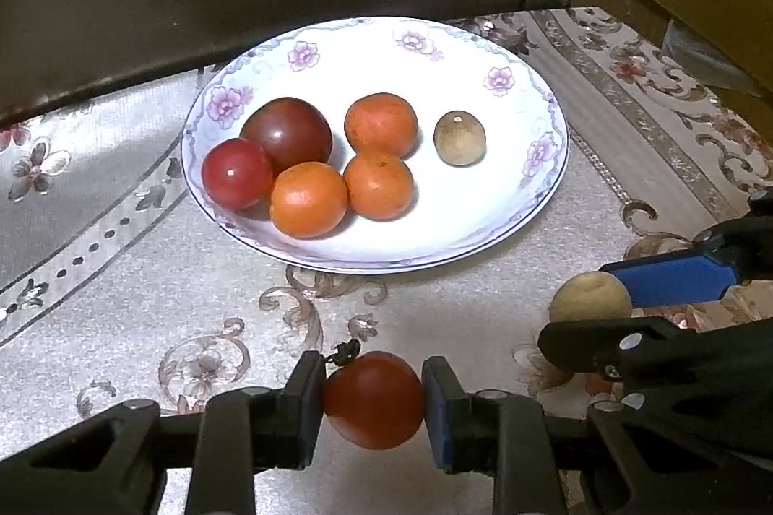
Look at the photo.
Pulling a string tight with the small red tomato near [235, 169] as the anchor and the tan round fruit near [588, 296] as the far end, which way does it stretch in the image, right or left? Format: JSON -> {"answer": "right"}
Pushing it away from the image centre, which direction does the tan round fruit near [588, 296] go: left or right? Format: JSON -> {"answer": "right"}
